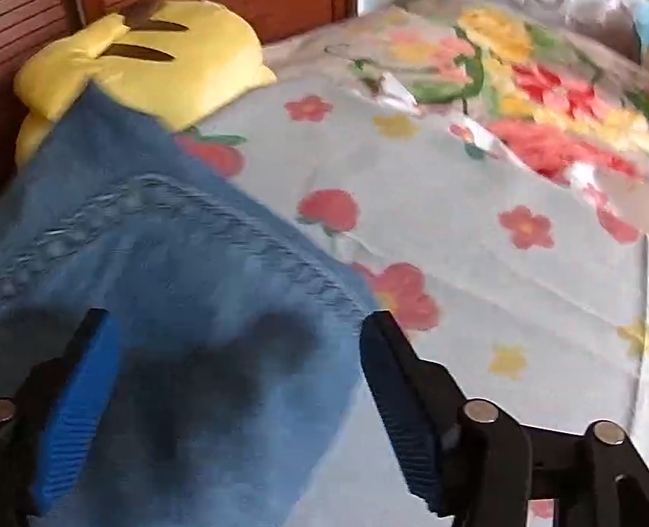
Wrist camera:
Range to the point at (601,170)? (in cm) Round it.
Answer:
70 centimetres.
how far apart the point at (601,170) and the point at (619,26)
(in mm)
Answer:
1189 millimetres.
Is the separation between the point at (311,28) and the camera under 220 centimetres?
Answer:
Yes.
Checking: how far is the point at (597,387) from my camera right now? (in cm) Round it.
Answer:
23 centimetres.
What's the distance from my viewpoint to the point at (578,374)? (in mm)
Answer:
236 millimetres.
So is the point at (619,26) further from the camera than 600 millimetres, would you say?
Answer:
Yes.
